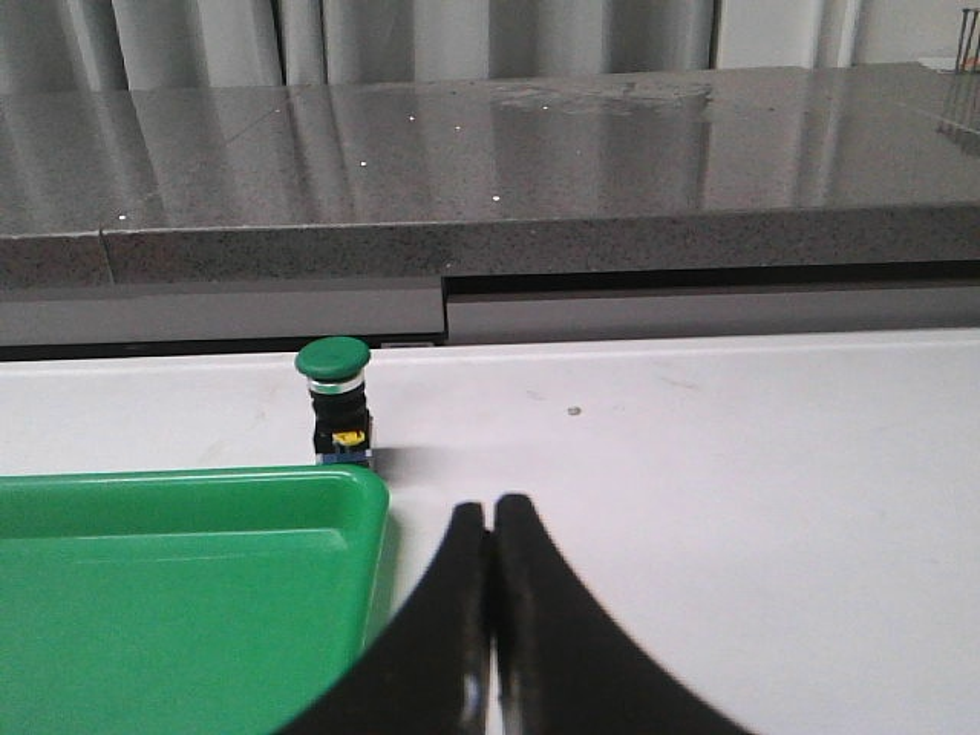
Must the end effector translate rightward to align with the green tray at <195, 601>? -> no
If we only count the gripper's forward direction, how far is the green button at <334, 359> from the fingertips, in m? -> I'd say 0.264 m.
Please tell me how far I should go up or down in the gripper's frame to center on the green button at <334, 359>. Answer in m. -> Move 0.070 m down.
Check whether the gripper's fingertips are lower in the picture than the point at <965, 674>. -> No.
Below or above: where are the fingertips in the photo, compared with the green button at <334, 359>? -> The fingertips appear below the green button at <334, 359> in the photo.
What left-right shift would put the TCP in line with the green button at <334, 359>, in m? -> About 0.083 m to the left, I think.
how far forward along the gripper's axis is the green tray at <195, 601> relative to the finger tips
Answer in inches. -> Around 7.4 in to go.
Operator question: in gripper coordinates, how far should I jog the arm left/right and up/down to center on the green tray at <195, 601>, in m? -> You'd move 0.137 m to the left and 0.159 m down.
